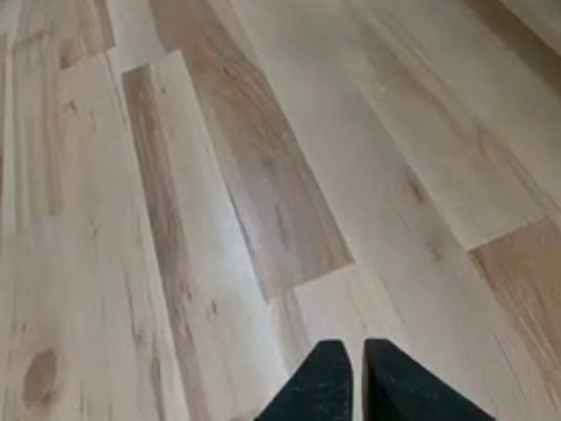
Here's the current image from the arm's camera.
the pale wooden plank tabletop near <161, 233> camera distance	34.3 centimetres
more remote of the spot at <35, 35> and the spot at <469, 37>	the spot at <35, 35>
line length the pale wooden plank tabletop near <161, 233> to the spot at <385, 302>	12.8 centimetres
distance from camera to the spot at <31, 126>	44.9 centimetres
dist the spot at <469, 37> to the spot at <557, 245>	15.3 centimetres
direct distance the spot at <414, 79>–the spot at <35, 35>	32.4 centimetres
